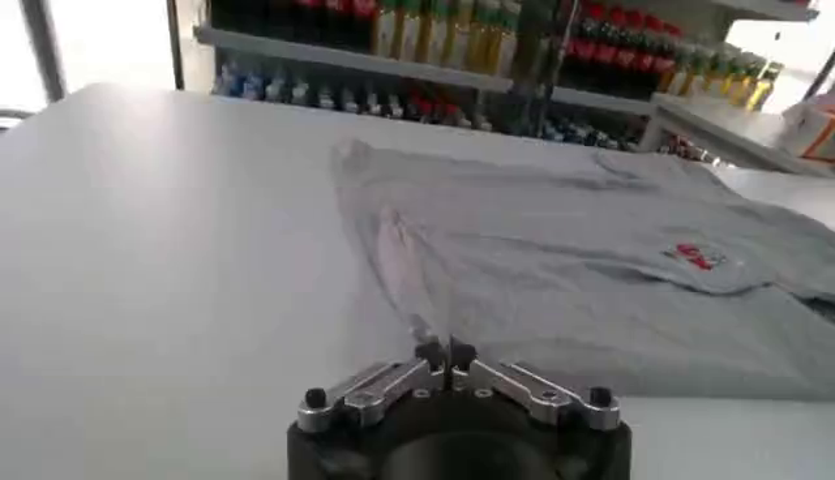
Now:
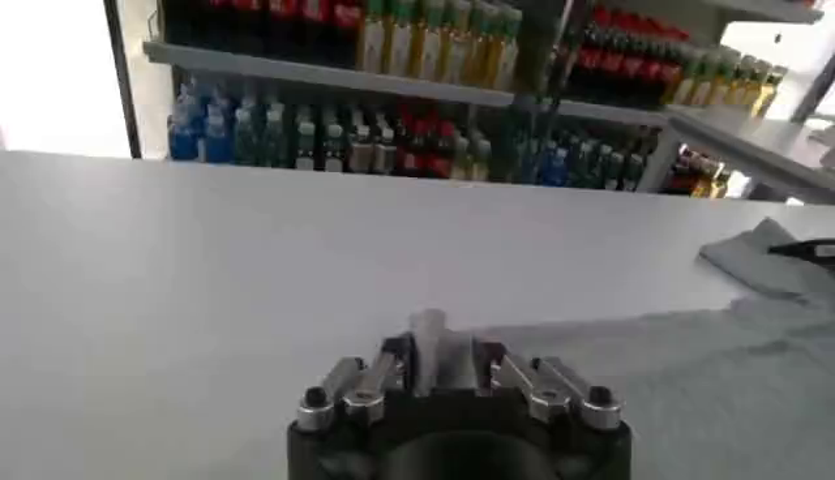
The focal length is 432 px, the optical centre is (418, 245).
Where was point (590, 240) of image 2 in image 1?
[510, 162]
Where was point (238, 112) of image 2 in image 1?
[268, 88]
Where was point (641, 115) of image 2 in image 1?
[630, 103]
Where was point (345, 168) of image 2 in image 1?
hidden
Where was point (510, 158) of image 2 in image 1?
hidden
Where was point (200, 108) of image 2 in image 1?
[237, 85]
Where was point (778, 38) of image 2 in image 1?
[777, 36]
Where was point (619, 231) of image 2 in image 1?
[538, 160]
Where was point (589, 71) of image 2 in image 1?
[583, 61]
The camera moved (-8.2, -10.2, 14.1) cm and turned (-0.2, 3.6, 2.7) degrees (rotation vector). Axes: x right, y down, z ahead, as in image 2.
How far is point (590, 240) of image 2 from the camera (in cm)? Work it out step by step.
In image 1: (510, 162)
Lens distortion: small
Corrected for the turn = (510, 162) rotated by (0.2, -3.6, -2.7) degrees = (478, 158)
Disparity in x = 478 − 590 = -112 px
Pixels from centre = 478 − 418 = 60 px
Depth = (focal length × move right − pixels from centre × move ahead) ÷ disparity = (432 × (-8.2) − 60 × 14.1) ÷ (-112) = (-3542.4 − 846) ÷ (-112) = -4388.4 ÷ (-112) = 39.2 cm
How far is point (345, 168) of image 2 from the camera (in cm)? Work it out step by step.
In image 1: hidden, so can't triangulate
Estimated depth ≈ 118.8 cm
